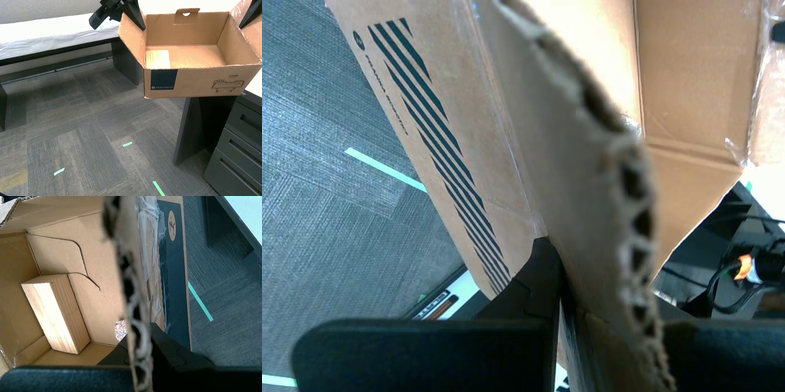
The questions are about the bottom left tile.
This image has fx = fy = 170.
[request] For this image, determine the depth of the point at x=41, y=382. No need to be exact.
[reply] 3 centimetres
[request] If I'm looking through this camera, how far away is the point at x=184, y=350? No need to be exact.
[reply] 7 centimetres
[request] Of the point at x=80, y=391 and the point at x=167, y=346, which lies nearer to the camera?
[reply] The point at x=80, y=391
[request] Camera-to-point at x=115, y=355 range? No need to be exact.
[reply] 7 centimetres
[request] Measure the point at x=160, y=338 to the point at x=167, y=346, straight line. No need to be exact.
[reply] 1 centimetre
